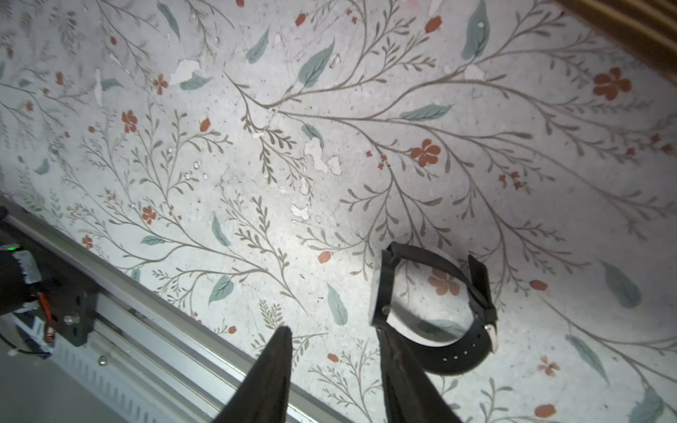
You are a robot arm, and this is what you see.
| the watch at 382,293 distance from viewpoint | 11.5 centimetres. |
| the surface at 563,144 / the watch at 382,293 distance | 11.6 centimetres. |
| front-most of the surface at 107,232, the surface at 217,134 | The surface at 217,134. |
